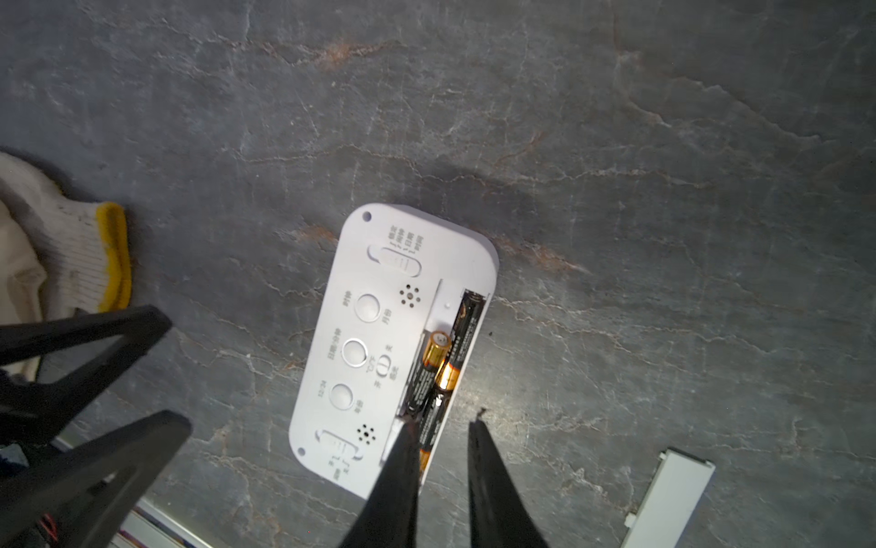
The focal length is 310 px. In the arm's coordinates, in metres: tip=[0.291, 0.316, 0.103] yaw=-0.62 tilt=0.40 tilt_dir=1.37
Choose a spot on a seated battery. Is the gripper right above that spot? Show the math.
Seated battery: at (467, 318)
Going straight down, the gripper lands at: (459, 374)
Offset right in the picture ≈ 0.003 m
Offset up in the picture ≈ 0.025 m
Picture right, in the arm's axes = (cos(yaw), sin(yaw)) = (cos(-0.62), sin(-0.62)) = (0.814, -0.581)
Picture up, in the arm's axes = (-sin(yaw), cos(yaw)) = (0.581, 0.814)
Move = offset right × picture right + offset up × picture up = 0.003 × (0.814, -0.581) + 0.025 × (0.581, 0.814) = (0.017, 0.019) m
New position = tip + move = (0.291, 0.316) + (0.017, 0.019) = (0.308, 0.335) m
Distance to move = √(0.017² + 0.019²) = 0.025 m
Lined up (within 0.02 m)? 0.025 ≥ 0.02, so no
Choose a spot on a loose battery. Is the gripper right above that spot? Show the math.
Loose battery: at (430, 368)
Going straight down, the gripper lands at: (459, 374)
Offset right in the picture ≈ -0.013 m
Offset up in the picture ≈ 0.002 m
Picture right, in the arm's axes = (cos(yaw), sin(yaw)) = (cos(-0.62), sin(-0.62)) = (0.814, -0.581)
Picture up, in the arm's axes = (-sin(yaw), cos(yaw)) = (0.581, 0.814)
Move = offset right × picture right + offset up × picture up = -0.013 × (0.814, -0.581) + 0.002 × (0.581, 0.814) = (-0.009, 0.009) m
New position = tip + move = (0.291, 0.316) + (-0.009, 0.009) = (0.282, 0.325) m
Distance to move = √((-0.009)² + 0.009²) = 0.013 m
Lined up (within 0.02 m)? 0.013 < 0.02, so yes
